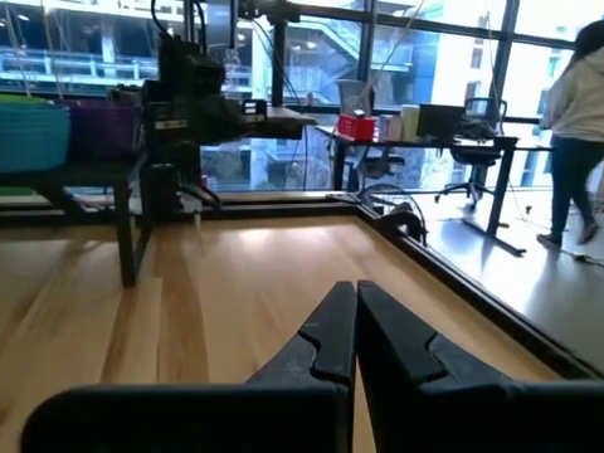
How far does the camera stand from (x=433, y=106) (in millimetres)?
2611

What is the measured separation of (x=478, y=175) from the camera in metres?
4.147

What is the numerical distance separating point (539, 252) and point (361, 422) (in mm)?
3268

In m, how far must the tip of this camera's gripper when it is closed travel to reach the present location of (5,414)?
0.331

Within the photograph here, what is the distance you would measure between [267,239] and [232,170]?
2.990 m

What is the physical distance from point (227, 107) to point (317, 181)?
3.141 m

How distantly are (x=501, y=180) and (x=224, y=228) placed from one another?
10.074ft

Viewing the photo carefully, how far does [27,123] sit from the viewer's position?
1.350 feet

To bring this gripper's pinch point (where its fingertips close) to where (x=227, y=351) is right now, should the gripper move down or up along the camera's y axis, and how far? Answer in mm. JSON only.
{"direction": "down", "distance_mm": 101}

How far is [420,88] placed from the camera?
3.847 meters

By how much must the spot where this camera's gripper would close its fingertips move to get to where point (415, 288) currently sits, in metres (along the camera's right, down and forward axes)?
(0.135, 0.063, 0.423)

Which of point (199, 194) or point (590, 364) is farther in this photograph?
point (199, 194)

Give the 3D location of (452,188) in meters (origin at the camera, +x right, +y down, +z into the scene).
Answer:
(1.516, -0.387, 4.030)

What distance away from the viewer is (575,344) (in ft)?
6.305

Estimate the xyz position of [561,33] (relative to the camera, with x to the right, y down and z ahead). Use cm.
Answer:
(264.8, -197.1, 399.8)

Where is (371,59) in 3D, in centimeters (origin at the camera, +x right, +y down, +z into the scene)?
(63.8, -151.7, 367.2)

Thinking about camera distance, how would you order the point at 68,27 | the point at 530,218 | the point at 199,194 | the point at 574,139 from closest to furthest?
the point at 199,194 → the point at 574,139 → the point at 68,27 → the point at 530,218

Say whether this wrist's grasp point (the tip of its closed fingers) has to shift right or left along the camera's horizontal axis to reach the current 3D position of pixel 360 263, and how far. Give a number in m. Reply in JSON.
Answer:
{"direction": "right", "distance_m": 0.072}

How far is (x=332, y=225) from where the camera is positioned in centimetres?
75.8

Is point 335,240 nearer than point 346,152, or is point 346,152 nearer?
point 335,240

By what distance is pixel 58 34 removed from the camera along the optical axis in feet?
10.174

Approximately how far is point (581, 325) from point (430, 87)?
258.4cm

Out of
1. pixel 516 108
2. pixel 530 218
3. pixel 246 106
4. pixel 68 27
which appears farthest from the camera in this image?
pixel 516 108

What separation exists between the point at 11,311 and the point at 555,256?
3.421 metres

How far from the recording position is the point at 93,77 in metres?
3.234

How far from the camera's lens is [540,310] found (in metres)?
2.221

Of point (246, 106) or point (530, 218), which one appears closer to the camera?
point (246, 106)
